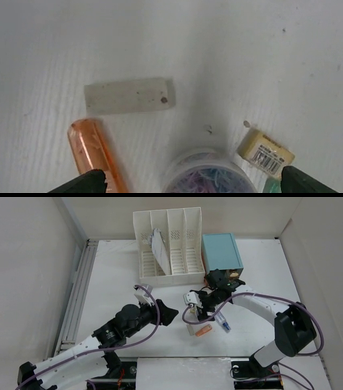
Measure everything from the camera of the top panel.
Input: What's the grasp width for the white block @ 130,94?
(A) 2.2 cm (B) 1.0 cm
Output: (A) 2.2 cm
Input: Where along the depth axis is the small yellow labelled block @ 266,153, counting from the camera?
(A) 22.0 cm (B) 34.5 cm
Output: (A) 22.0 cm
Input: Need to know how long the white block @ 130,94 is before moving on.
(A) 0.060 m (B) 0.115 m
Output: (A) 0.060 m
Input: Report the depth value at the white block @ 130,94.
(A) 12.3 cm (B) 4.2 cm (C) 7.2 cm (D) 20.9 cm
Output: (D) 20.9 cm
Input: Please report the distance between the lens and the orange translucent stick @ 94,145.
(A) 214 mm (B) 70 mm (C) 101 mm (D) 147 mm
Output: (A) 214 mm
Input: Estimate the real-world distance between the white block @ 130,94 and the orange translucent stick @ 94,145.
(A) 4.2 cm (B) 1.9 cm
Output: (A) 4.2 cm
